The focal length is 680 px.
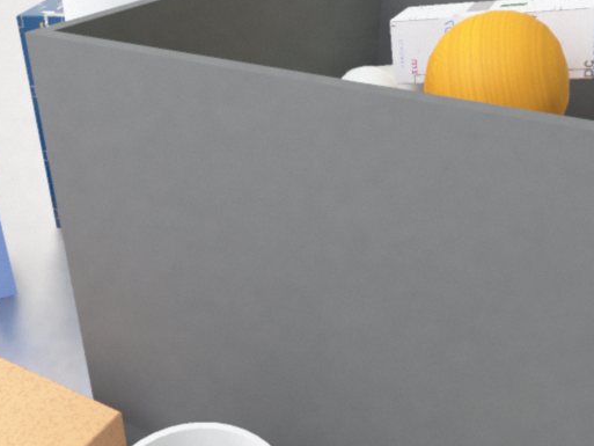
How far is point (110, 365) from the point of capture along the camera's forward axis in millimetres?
373

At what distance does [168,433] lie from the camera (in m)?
0.280

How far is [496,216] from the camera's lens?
224mm

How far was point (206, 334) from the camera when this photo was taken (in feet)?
1.055

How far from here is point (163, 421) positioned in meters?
0.372
